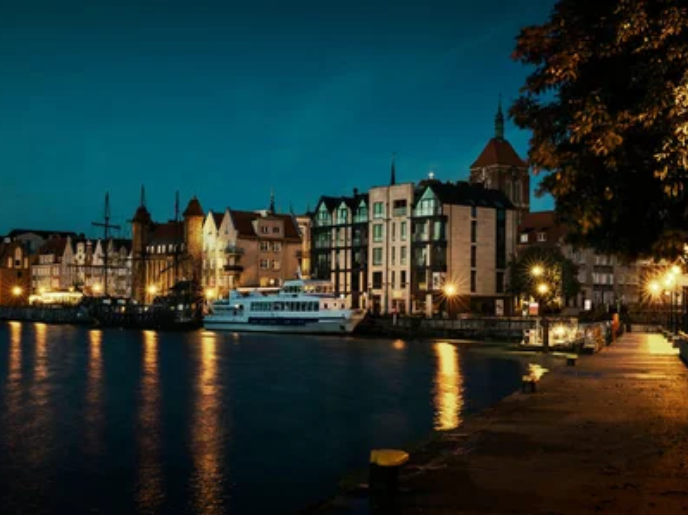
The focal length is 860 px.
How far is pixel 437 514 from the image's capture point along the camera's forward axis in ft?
31.4

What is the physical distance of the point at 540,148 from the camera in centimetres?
1607

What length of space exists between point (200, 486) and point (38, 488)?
355cm

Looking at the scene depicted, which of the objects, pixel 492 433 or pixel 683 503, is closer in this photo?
pixel 683 503

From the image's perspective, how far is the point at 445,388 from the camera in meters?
39.7

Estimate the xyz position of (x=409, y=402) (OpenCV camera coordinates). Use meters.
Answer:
(2.63, 5.81, 34.57)

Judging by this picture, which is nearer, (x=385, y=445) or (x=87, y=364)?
(x=385, y=445)

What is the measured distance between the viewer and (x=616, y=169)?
1530cm

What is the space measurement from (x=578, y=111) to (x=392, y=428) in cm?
1495

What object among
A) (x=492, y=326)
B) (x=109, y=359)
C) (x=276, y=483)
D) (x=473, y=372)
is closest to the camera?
(x=276, y=483)

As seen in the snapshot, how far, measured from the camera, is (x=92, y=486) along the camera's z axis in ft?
62.3

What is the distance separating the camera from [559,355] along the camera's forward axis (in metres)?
58.4

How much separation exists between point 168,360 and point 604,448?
4811 centimetres

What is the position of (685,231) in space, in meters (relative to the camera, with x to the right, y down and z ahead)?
(6.41, -0.49, 16.13)

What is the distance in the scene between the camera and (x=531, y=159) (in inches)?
645

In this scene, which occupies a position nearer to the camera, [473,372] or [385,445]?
[385,445]

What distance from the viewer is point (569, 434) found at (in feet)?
48.7

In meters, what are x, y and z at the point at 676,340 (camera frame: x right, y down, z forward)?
(16.41, 4.08, 42.35)

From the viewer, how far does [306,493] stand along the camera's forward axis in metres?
18.3

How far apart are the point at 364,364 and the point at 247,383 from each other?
512 inches

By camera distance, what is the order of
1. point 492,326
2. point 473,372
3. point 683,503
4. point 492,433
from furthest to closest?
point 492,326 > point 473,372 > point 492,433 > point 683,503

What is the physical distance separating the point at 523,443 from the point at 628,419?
3.68 meters

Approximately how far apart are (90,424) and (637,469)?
21.2m
